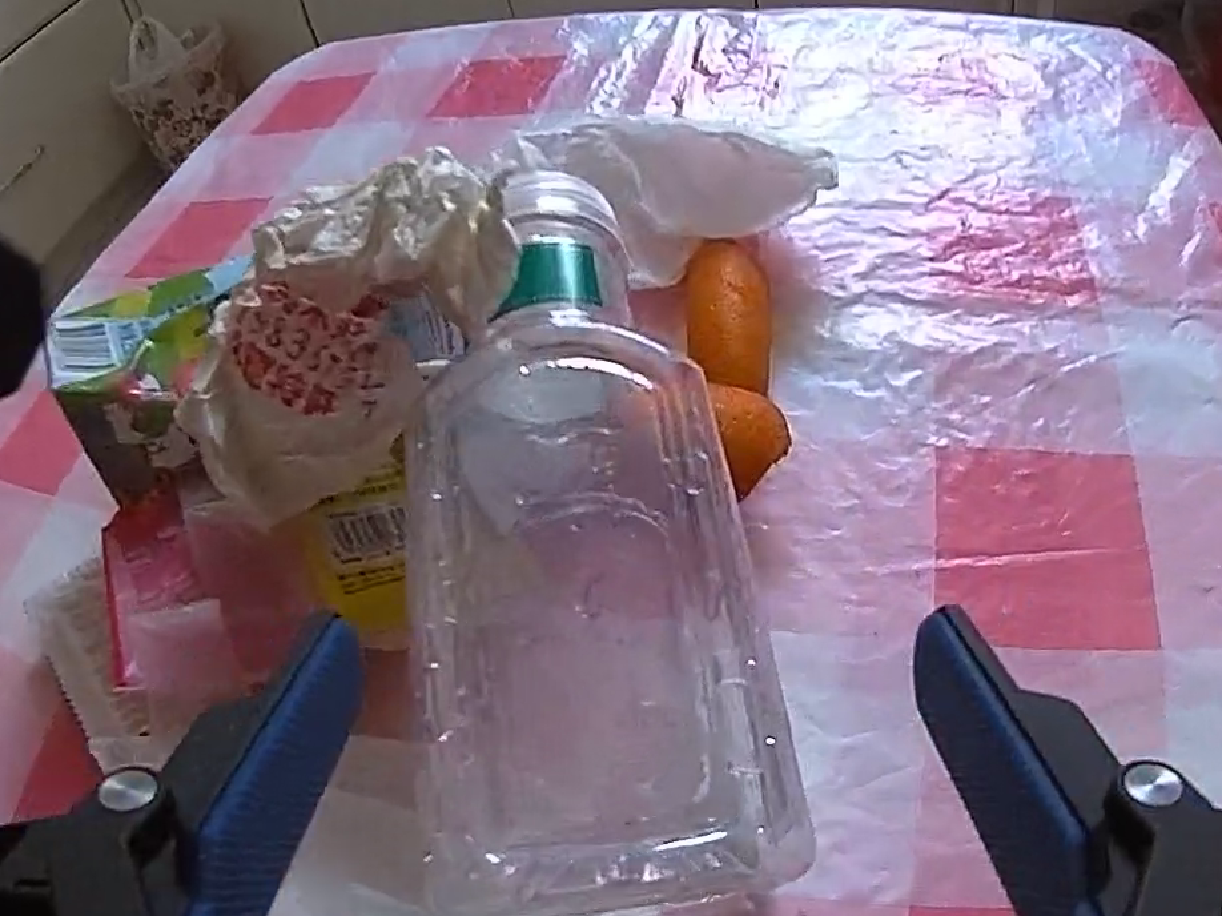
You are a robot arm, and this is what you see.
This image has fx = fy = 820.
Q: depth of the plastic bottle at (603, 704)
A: 0.107 m
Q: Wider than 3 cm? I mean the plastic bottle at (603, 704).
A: yes
